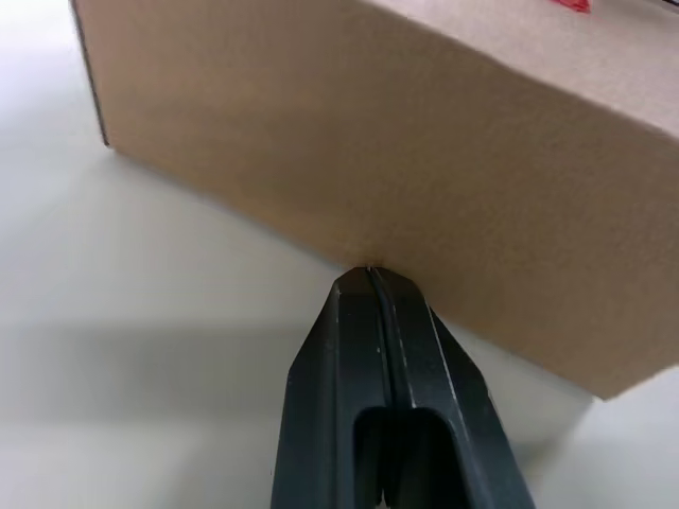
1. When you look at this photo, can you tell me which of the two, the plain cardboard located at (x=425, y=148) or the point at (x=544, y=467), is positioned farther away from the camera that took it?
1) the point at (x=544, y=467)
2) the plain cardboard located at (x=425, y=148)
1
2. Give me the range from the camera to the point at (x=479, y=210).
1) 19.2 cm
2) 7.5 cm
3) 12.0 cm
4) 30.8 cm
2
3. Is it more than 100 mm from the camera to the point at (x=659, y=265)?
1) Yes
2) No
2
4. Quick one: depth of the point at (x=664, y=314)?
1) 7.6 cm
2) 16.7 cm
1
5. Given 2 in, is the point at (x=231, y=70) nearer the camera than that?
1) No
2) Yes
1
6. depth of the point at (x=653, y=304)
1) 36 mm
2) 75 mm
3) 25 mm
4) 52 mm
2
